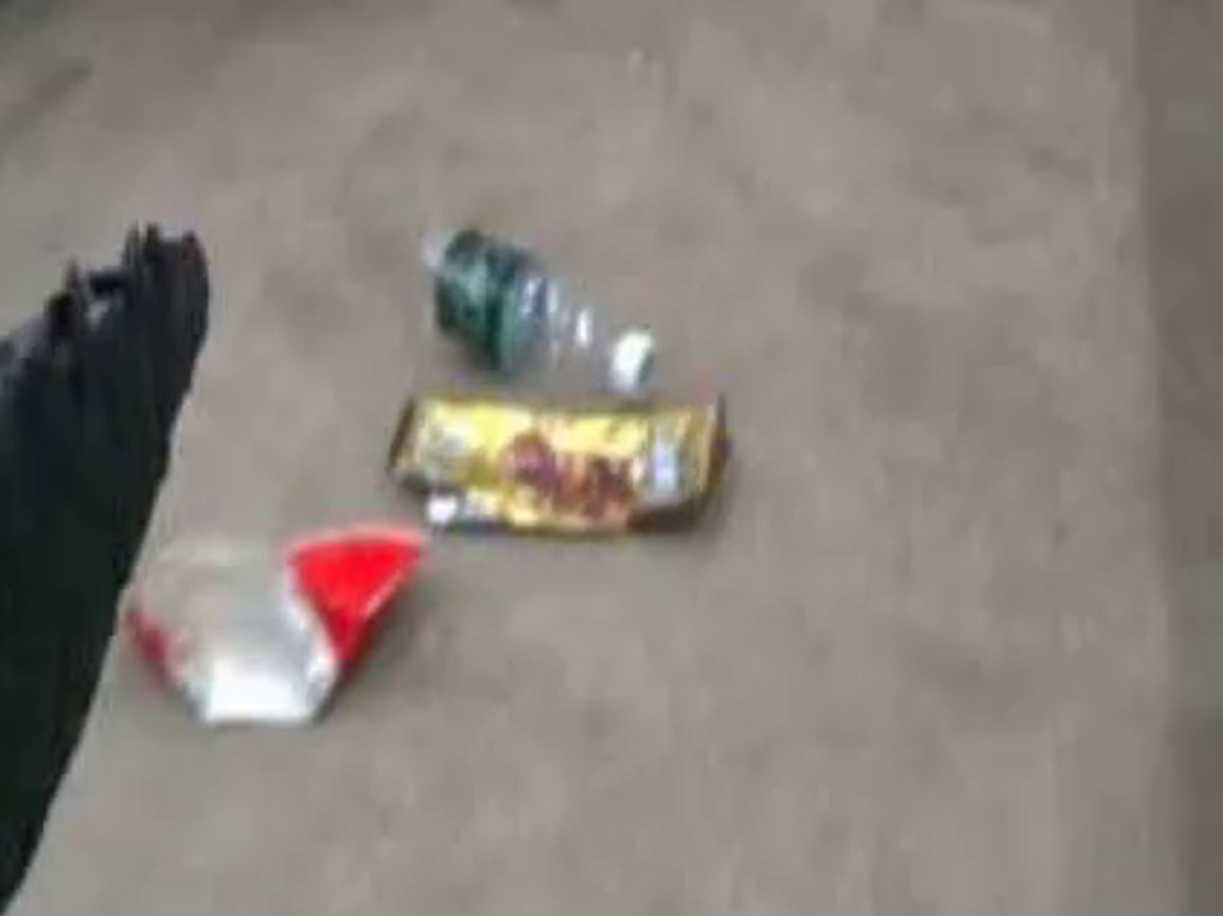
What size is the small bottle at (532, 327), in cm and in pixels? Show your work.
True size ~ 16.0 cm
Edge pixels: (426, 255), (637, 398)
Size in pixels = sqrt((637 - 426)**2 + (398 - 255)**2) = 255 px
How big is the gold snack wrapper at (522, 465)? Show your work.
True size ~ 20.1 cm
Edge pixels: (391, 464), (721, 469)
Size in pixels = sqrt((721 - 391)**2 + (469 - 464)**2) = 330 px
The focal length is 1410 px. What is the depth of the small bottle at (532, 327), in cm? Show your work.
Distance from the camera = focal length * true size / size in pixels = 1410 * 16.0 / 255 = 88.5 cm
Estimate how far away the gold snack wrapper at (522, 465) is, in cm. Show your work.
Distance from the camera = focal length * true size / size in pixels = 1410 * 20.1 / 330 = 85.9 cm
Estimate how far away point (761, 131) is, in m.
1.143
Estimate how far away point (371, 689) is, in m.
0.751
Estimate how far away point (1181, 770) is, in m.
0.677
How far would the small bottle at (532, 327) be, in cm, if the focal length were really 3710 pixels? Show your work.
Distance from the camera = focal length * true size / size in pixels = 3710 * 16.0 / 255 = 232.8 cm
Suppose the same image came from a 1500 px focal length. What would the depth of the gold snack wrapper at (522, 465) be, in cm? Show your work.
Distance from the camera = focal length * true size / size in pixels = 1500 * 20.1 / 330 = 91.4 cm
